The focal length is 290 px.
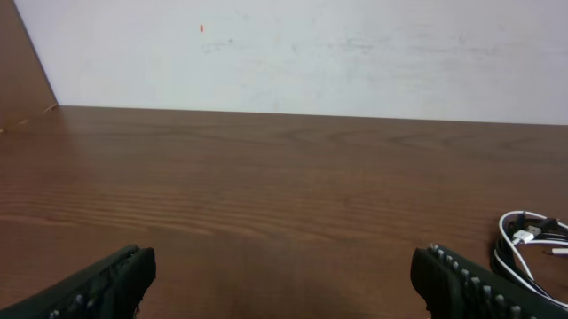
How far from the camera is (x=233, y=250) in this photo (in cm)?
30.7

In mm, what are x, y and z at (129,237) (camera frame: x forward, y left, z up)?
(320, 176, -86)

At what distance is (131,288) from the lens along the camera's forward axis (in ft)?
0.275

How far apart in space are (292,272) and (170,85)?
0.483 m

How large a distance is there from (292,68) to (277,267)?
40.3 cm

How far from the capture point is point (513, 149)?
0.504 metres

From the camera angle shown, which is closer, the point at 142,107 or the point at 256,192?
the point at 256,192

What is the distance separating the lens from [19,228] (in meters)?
0.328

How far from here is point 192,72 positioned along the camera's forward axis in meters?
0.585

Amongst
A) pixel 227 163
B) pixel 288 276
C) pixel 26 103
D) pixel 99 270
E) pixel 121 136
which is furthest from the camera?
pixel 26 103

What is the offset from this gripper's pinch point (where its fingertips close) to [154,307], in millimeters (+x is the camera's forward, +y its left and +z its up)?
(158, 115, -97)

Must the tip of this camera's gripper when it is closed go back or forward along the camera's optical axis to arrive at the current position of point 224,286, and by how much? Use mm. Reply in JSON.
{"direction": "forward", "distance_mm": 176}

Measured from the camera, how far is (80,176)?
0.414 m

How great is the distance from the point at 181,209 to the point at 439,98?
0.532 m

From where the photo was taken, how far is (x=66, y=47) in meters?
0.574

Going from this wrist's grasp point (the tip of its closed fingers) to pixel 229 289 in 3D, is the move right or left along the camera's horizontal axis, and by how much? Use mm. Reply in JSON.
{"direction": "left", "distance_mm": 52}

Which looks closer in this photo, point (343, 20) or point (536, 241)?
point (536, 241)

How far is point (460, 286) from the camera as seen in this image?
0.074 m

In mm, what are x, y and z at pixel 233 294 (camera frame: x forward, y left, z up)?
(264, 48, -124)

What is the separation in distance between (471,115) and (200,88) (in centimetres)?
57.1

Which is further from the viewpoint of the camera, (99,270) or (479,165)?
(479,165)

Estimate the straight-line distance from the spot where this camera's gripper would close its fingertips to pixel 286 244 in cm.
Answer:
22.9

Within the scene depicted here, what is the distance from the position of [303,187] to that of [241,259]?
14.1 centimetres

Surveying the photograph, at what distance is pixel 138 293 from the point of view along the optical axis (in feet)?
0.289

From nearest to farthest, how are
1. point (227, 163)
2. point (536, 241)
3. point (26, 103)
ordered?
1. point (536, 241)
2. point (227, 163)
3. point (26, 103)

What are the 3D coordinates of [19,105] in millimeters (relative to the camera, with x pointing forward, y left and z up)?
(556, 520, 107)

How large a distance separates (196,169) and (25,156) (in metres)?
0.286
